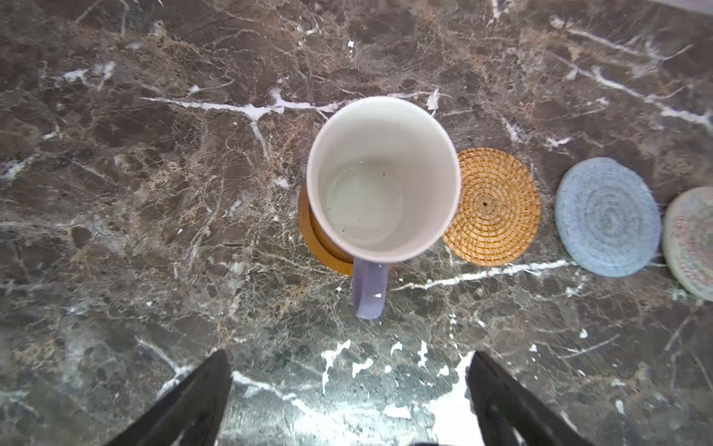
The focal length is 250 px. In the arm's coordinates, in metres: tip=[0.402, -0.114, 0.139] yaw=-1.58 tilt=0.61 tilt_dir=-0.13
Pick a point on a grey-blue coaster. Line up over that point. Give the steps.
Grey-blue coaster: at (607, 217)
Where the gripper would land: (332, 305)
Offset right in the image ≈ 0.265 m
Offset up in the image ≈ 0.073 m
Image right, in the arm's axes = (cos(yaw), sin(yaw)) = (cos(-1.58), sin(-1.58)) = (-0.009, -1.000)
Image up, in the arm's axes = (-sin(yaw), cos(yaw)) = (1.000, -0.009)
Move = offset right · image right + offset up · image up = 0.265 · (-0.009, -1.000) + 0.073 · (1.000, -0.009) = (0.071, -0.266) m
Goal = tip + move = (0.402, -0.114) + (0.071, -0.266) = (0.473, -0.380) m
Length of the move = √(0.071² + (-0.266)²) = 0.275 m
Already lined up (within 0.02 m)? 0.275 ≥ 0.02, so no
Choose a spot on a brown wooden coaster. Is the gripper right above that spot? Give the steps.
Brown wooden coaster: at (335, 259)
Where the gripper would land: (332, 305)
Offset right in the image ≈ 0.002 m
Offset up in the image ≈ 0.038 m
Image right, in the arm's axes = (cos(yaw), sin(yaw)) = (cos(-1.58), sin(-1.58)) = (-0.009, -1.000)
Image up, in the arm's axes = (-sin(yaw), cos(yaw)) = (1.000, -0.009)
Move = offset right · image right + offset up · image up = 0.002 · (-0.009, -1.000) + 0.038 · (1.000, -0.009) = (0.038, -0.002) m
Goal = tip + move = (0.402, -0.114) + (0.038, -0.002) = (0.440, -0.116) m
Length of the move = √(0.038² + (-0.002)²) = 0.038 m
Lined up (within 0.02 m)? 0.038 ≥ 0.02, so no
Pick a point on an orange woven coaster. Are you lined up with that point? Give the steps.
Orange woven coaster: at (491, 233)
Where the gripper would land: (332, 305)
Offset right in the image ≈ 0.148 m
Offset up in the image ≈ 0.059 m
Image right, in the arm's axes = (cos(yaw), sin(yaw)) = (cos(-1.58), sin(-1.58)) = (-0.009, -1.000)
Image up, in the arm's axes = (-sin(yaw), cos(yaw)) = (1.000, -0.009)
Move = offset right · image right + offset up · image up = 0.148 · (-0.009, -1.000) + 0.059 · (1.000, -0.009) = (0.058, -0.149) m
Goal = tip + move = (0.402, -0.114) + (0.058, -0.149) = (0.460, -0.263) m
Length of the move = √(0.058² + (-0.149)²) = 0.160 m
Lined up (within 0.02 m)? 0.160 ≥ 0.02, so no
